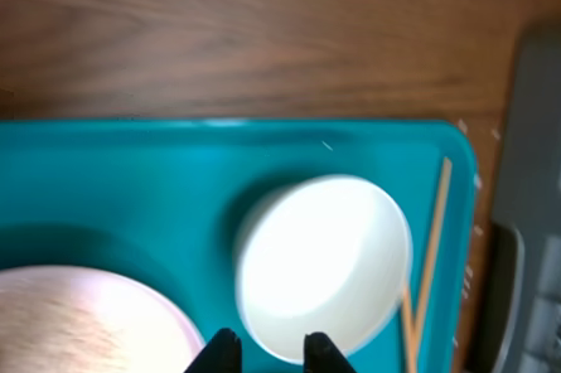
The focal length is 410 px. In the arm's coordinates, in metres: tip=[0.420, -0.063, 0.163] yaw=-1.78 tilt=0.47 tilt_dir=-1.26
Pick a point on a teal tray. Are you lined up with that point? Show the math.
Teal tray: pixel (119, 197)
Spot straight below the gripper: (160, 201)
Gap right in the picture ≈ -0.023 m
Gap up in the picture ≈ 0.004 m
Picture right, in the arm's axes = (cos(yaw), sin(yaw)) = (cos(-1.78), sin(-1.78)) = (-0.208, -0.978)
Picture up, in the arm's axes = (-sin(yaw), cos(yaw)) = (0.978, -0.208)
Move = gap right · picture right + gap up · picture up = -0.023 · (-0.208, -0.978) + 0.004 · (0.978, -0.208) = (0.009, 0.022) m
Goal = tip + move = (0.420, -0.063) + (0.009, 0.022) = (0.429, -0.041) m
Length of the move = √(0.009² + 0.022²) = 0.024 m
Lined up (within 0.02 m)? 0.024 ≥ 0.02, so no
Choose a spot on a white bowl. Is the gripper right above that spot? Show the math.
White bowl: pixel (324, 247)
Spot straight below the gripper: (160, 201)
Gap right in the picture ≈ 0.113 m
Gap up in the picture ≈ -0.044 m
Picture right, in the arm's axes = (cos(yaw), sin(yaw)) = (cos(-1.78), sin(-1.78)) = (-0.208, -0.978)
Picture up, in the arm's axes = (-sin(yaw), cos(yaw)) = (0.978, -0.208)
Move = gap right · picture right + gap up · picture up = 0.113 · (-0.208, -0.978) + (-0.044) · (0.978, -0.208) = (-0.067, -0.101) m
Goal = tip + move = (0.420, -0.063) + (-0.067, -0.101) = (0.353, -0.164) m
Length of the move = √((-0.067)² + (-0.101)²) = 0.121 m
Lined up (within 0.02 m)? 0.121 ≥ 0.02, so no
